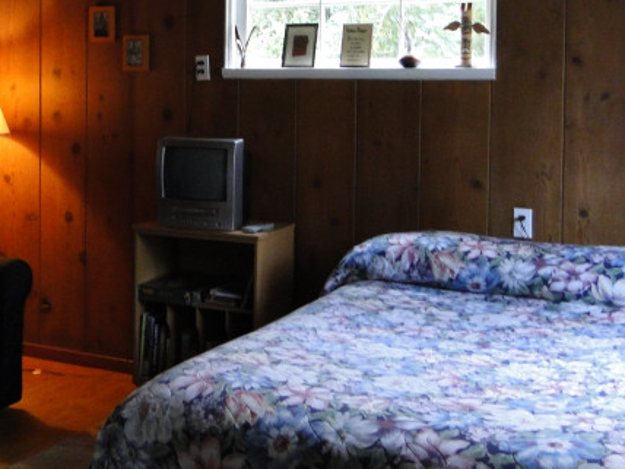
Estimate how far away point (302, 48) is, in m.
4.043
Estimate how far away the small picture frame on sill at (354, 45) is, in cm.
393.0
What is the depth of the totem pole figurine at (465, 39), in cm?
367.6
